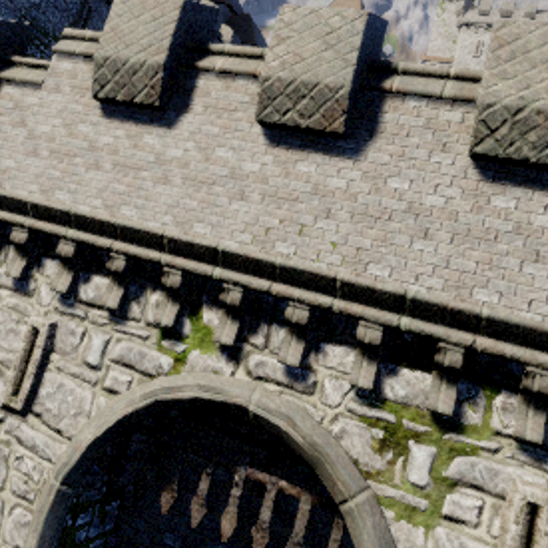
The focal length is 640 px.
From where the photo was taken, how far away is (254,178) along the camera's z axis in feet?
30.5

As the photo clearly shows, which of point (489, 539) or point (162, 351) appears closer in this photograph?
point (489, 539)

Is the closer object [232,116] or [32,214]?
[232,116]

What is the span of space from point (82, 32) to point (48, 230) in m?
3.61

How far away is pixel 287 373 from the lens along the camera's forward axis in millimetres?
9316

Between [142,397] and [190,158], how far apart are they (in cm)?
360

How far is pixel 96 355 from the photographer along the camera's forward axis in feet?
33.5

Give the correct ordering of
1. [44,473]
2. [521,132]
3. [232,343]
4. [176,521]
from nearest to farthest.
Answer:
[521,132], [232,343], [44,473], [176,521]

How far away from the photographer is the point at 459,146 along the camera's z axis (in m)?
8.54

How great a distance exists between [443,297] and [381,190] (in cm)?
161

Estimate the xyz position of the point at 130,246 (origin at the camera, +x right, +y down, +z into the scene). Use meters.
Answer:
(-2.26, -0.49, 9.86)

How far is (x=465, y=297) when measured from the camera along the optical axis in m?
8.29

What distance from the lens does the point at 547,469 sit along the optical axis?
327 inches

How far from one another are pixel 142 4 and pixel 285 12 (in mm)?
2521

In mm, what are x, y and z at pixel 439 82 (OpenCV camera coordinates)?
(2281, -2709, 8742)

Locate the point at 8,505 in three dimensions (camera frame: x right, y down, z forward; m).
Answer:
(-4.11, 3.43, 10.28)

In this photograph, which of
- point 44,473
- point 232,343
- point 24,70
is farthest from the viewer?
point 24,70

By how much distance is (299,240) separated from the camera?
29.5 ft

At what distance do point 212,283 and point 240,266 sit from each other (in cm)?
76

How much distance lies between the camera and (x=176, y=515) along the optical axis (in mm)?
12167

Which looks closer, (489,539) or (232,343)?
(489,539)

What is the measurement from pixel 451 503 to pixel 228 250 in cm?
418

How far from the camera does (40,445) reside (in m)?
10.3
